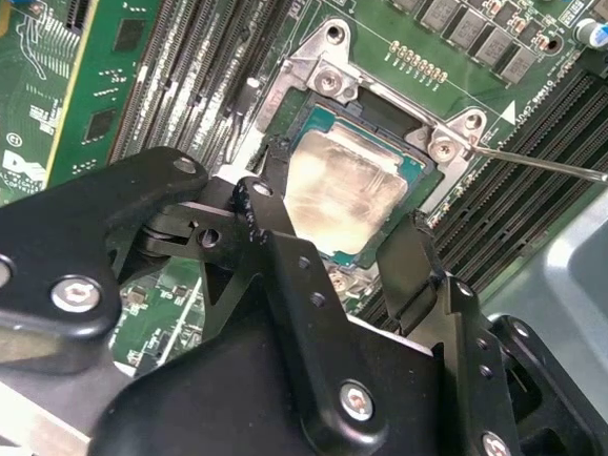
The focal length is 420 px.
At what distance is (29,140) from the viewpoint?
0.496ft

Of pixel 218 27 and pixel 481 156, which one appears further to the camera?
pixel 481 156

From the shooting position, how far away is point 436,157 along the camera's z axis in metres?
0.14

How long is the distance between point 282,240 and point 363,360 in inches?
1.29

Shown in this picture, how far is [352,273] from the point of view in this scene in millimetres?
175

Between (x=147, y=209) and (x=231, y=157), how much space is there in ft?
0.22

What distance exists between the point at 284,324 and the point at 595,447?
0.225 ft

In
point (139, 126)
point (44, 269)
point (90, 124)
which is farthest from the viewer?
point (139, 126)

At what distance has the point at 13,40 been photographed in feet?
0.43

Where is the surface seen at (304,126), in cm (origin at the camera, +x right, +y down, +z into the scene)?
(0.0, -3.4, 13.9)

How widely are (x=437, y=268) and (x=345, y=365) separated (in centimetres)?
6.8

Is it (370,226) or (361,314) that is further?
(361,314)

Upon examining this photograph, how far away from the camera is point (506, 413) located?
0.251ft

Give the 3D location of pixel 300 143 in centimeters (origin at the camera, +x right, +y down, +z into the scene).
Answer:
(-0.1, -2.9, 14.2)

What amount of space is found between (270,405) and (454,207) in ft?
0.40

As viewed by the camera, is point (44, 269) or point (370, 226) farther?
point (370, 226)

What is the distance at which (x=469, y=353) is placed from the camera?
3.46 inches

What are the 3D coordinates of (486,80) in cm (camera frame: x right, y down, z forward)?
(6.0, -4.9, 13.5)

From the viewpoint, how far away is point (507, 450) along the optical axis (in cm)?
6.8

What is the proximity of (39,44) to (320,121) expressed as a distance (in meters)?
0.09

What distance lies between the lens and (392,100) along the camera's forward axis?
13.7 centimetres

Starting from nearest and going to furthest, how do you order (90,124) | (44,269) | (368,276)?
(44,269), (90,124), (368,276)

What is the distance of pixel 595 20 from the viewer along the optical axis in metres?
0.12
